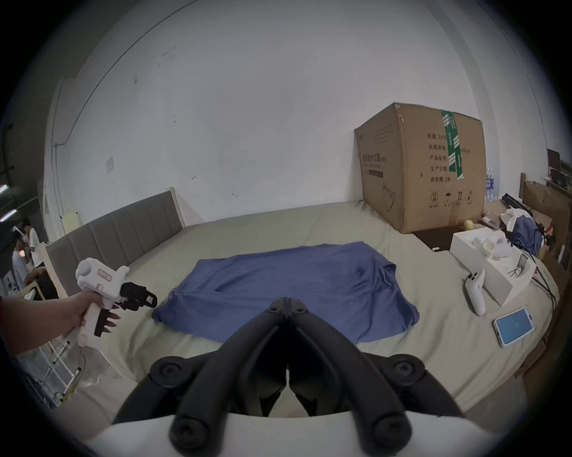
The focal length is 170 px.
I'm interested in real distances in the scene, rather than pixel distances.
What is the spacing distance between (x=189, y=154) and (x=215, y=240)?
2.736 ft

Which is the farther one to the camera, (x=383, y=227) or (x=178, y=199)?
(x=178, y=199)

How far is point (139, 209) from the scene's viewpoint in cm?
89.5

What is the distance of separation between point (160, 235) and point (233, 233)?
69.5cm

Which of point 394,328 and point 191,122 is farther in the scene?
point 191,122

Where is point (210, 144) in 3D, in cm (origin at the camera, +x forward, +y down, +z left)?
(110.9, -64.2, 57.6)

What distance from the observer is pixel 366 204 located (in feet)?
3.295

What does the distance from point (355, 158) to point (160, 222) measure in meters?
1.522

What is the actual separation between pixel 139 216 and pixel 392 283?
141.0 cm

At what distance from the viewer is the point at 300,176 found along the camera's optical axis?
1.134m

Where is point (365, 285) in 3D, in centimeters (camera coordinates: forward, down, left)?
(36.4, 13.7, -19.2)

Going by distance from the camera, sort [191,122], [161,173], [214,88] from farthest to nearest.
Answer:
[161,173] > [191,122] > [214,88]

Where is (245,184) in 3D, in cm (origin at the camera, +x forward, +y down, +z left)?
(120.3, -32.5, 29.9)

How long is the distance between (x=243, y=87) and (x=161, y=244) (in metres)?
1.295

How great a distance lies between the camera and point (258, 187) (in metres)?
1.200

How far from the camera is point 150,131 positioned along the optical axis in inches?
42.43

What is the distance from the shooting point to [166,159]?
1.174 meters

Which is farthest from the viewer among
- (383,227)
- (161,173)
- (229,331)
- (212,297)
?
(161,173)

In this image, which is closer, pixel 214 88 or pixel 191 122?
pixel 214 88

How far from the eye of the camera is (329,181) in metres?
1.122

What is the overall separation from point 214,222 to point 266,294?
3.354ft

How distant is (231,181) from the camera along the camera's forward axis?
120.5cm

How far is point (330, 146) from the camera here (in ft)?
3.379
